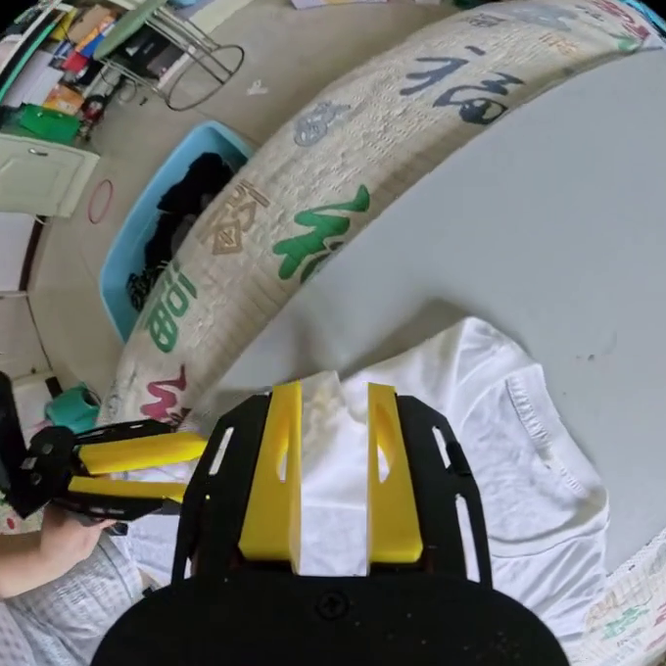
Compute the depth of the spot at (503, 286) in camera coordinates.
6.6 inches.
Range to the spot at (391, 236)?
7.5 inches.
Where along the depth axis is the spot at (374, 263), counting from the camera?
7.7 inches.
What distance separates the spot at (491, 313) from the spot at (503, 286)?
0.8 inches.
